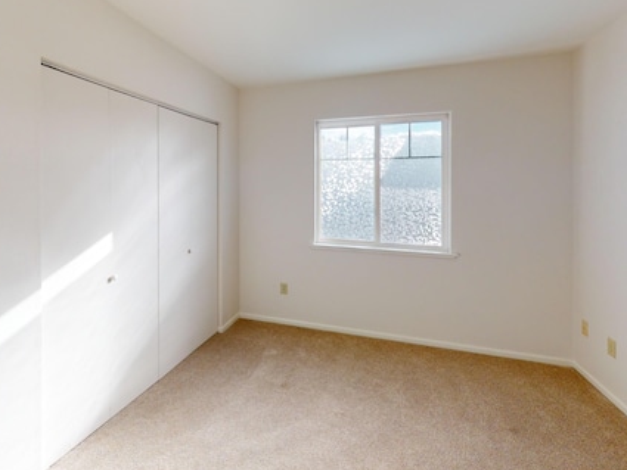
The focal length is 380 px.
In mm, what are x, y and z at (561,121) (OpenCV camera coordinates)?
(1855, -878, 3167)

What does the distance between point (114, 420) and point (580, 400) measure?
9.61ft

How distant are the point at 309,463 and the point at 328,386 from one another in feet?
2.59

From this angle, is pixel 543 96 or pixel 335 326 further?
pixel 335 326

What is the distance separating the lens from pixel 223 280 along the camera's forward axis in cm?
361

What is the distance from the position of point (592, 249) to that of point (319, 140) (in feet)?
7.51

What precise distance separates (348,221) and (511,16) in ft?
6.40

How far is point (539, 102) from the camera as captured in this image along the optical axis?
3.19 metres

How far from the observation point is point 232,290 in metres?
3.80

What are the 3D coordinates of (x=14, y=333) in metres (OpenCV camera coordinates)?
(-1.30, 0.43, 1.47)

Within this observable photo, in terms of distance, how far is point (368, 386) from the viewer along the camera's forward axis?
2729 millimetres

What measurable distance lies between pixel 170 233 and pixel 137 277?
0.47 meters

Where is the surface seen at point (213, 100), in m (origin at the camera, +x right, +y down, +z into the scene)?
(-0.92, -1.20, 3.22)

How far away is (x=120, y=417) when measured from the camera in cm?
213

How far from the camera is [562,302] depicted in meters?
3.28

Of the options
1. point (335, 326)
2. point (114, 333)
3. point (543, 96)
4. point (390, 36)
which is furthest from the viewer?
point (335, 326)

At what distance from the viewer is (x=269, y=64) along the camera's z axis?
3063 mm

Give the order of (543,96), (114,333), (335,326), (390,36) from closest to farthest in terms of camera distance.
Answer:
1. (114,333)
2. (390,36)
3. (543,96)
4. (335,326)

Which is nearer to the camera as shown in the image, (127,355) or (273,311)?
(127,355)

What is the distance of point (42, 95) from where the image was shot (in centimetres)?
158

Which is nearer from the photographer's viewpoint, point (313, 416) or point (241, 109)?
point (313, 416)

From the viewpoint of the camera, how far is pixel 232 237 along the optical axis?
3.75 metres

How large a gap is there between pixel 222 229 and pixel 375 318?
167 cm
